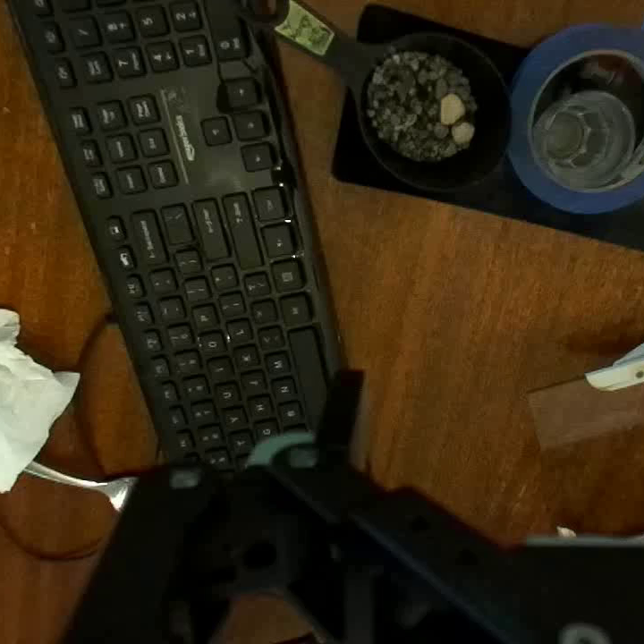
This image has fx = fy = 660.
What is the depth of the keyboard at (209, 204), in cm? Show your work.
True span: about 13.7 cm
Opposite edges: (90, 245), (298, 174)
Span in pixels = sqrt((298 - 90)^2 + (245 - 174)^2) = 220 px
Depth = focal length * true span / span in pixels = 660 * 13.7 / 220 = 41.1 cm
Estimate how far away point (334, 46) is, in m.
0.341
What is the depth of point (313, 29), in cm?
33.6
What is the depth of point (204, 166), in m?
0.404
